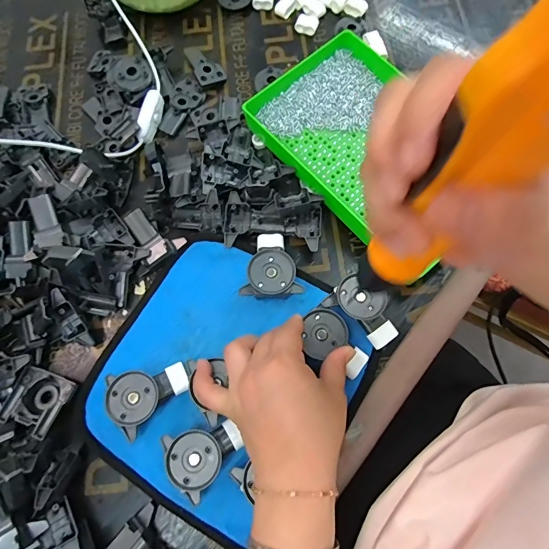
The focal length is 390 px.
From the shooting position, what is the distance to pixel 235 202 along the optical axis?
38.4cm

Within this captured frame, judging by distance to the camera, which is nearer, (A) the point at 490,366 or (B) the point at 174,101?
(B) the point at 174,101

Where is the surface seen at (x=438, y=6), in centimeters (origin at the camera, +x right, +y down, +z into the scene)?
(20.2, -33.0, 47.9)

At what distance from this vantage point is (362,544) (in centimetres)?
27.6

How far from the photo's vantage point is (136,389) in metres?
0.324

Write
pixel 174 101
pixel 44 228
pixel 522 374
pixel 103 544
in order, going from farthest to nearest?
pixel 522 374
pixel 174 101
pixel 44 228
pixel 103 544

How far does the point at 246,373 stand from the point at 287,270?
0.110 m

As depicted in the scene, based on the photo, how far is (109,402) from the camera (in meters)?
0.319

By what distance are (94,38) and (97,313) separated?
1.178 feet

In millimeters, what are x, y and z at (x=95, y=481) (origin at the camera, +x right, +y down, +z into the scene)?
(-151, 174, 328)

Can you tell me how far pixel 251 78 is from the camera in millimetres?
454

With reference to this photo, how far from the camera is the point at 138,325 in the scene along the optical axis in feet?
1.173

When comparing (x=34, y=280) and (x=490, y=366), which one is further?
(x=490, y=366)

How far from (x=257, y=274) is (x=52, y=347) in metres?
0.205

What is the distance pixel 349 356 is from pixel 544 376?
15.93 inches

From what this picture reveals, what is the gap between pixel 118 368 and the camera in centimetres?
33.9

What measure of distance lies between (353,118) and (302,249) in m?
0.152

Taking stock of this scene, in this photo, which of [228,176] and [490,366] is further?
[490,366]

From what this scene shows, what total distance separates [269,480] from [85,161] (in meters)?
0.320

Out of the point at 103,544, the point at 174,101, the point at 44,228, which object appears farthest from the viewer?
the point at 174,101

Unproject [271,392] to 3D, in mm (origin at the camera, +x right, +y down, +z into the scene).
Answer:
(-2, 79, 261)

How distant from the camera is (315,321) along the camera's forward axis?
338mm

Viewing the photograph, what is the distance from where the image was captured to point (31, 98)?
1.454ft
